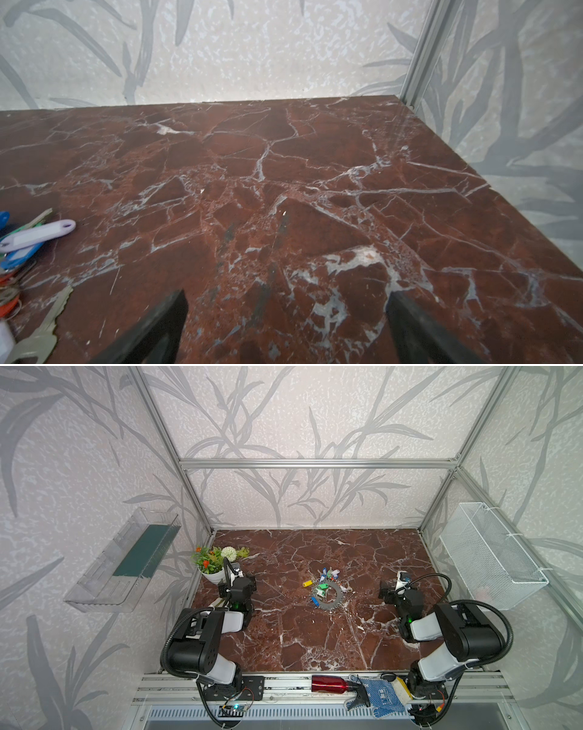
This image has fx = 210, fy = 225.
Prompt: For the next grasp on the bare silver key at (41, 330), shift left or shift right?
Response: left

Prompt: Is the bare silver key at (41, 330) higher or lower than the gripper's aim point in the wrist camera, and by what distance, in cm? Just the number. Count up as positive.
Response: -6.9

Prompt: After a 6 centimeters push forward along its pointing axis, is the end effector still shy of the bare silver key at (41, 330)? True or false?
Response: false

